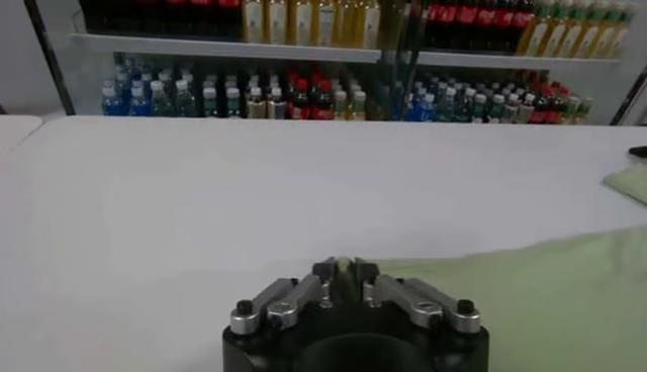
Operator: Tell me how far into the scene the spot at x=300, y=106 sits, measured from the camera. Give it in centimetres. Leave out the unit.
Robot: 112.5
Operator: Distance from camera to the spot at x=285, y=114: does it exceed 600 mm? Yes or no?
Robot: Yes.
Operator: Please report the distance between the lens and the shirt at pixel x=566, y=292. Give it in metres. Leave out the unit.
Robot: 0.245
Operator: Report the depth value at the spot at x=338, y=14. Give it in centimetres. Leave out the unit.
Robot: 101.8
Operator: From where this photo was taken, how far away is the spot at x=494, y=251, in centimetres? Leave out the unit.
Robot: 27.1
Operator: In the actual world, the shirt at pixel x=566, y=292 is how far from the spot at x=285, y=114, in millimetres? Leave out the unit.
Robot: 1014
